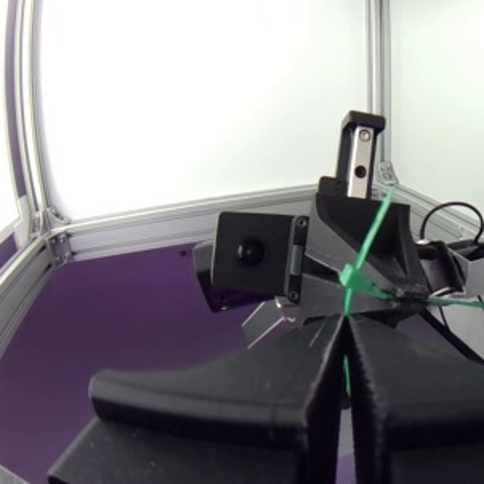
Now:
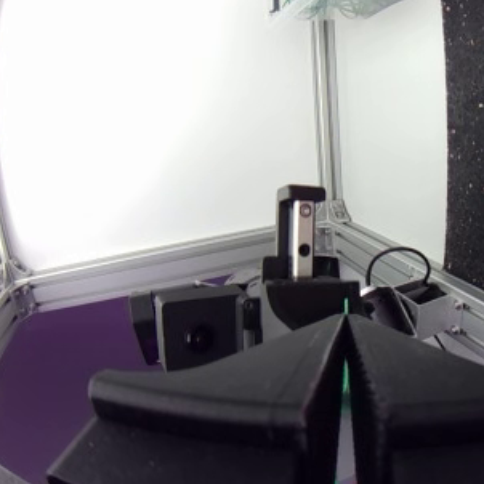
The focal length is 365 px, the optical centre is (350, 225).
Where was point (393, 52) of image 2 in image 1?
[451, 17]
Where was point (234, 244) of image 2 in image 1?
[286, 198]
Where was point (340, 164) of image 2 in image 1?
[390, 126]
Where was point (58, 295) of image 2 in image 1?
[96, 244]
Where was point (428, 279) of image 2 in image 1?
[479, 239]
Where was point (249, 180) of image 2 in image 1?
[299, 136]
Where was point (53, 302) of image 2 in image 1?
[91, 250]
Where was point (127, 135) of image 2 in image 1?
[178, 86]
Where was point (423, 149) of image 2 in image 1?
[479, 112]
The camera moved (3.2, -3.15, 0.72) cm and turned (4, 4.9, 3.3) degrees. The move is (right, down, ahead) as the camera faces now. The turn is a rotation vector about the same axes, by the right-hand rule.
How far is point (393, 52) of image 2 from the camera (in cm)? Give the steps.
Match in image 1: (451, 17)
Lens distortion: too large to triangulate
Depth: about 54.2 cm
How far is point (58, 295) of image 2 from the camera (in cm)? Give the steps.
Match in image 1: (96, 244)
Lens distortion: too large to triangulate
Depth: about 55.1 cm
